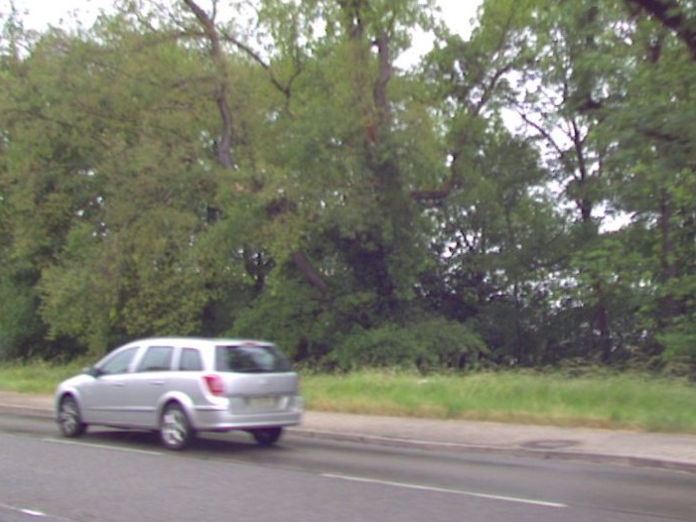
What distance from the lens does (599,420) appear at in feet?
47.5

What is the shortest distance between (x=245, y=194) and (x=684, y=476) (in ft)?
66.4

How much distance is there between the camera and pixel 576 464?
38.8 feet

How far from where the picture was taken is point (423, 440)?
47.2 ft

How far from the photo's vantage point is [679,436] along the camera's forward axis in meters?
13.4

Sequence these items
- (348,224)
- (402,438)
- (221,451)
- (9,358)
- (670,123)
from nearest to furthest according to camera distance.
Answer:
(221,451) < (402,438) < (670,123) < (348,224) < (9,358)

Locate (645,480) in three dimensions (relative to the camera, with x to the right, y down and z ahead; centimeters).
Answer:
(329, 236, 1061)

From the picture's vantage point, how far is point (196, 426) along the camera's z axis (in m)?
12.7

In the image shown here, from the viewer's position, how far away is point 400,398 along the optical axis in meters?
18.1

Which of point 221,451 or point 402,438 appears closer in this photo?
point 221,451

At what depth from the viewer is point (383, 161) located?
29.6 meters

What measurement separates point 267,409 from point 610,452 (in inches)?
168

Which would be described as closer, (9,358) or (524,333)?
(9,358)

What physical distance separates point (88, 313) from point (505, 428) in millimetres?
15969

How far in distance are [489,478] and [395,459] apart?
2.48 meters

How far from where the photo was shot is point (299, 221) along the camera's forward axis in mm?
33360

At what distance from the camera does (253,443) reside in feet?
41.4

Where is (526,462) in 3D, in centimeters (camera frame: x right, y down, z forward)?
(219, 240, 1183)

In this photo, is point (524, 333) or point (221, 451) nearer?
point (221, 451)

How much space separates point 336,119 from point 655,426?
742 inches

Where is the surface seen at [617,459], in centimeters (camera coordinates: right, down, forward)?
(321, 230, 1146)

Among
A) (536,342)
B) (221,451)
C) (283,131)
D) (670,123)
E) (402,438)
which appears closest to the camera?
(221,451)

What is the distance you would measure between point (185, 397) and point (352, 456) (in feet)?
7.87
